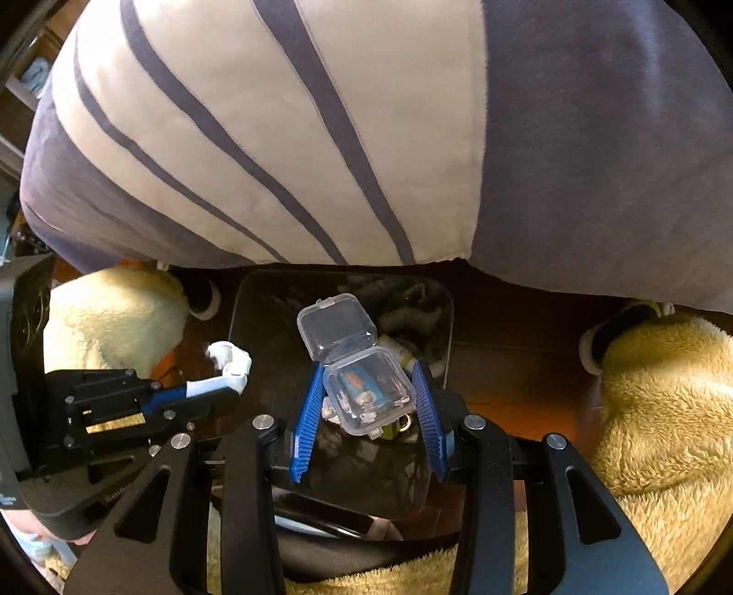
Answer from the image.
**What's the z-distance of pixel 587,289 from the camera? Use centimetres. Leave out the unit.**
16.0

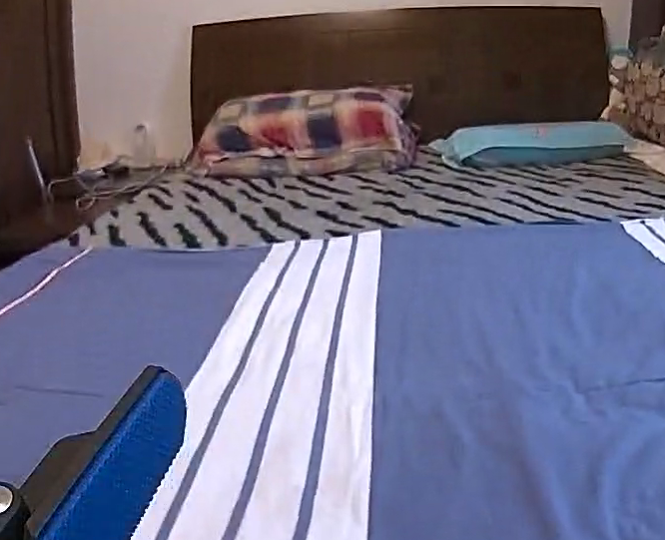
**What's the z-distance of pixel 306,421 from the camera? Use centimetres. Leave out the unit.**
56.6

